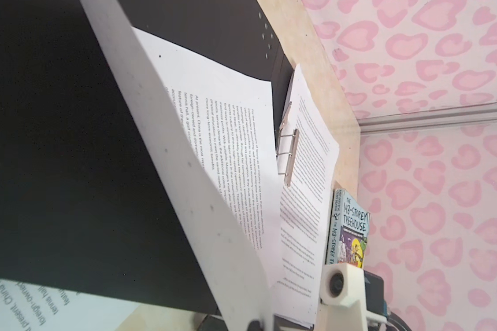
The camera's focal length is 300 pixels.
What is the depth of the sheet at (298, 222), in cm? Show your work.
Physical size ≈ 29.9 cm
Edge pixels: (286, 318), (315, 104)
Apparent size = √((315 − 286)² + (318 − 104)²) = 216 px
Depth = focal length × physical size / apparent size = 300 × 29.9 / 216 = 41.5 cm
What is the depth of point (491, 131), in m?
0.678
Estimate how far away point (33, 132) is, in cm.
14.7
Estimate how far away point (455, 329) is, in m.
0.602
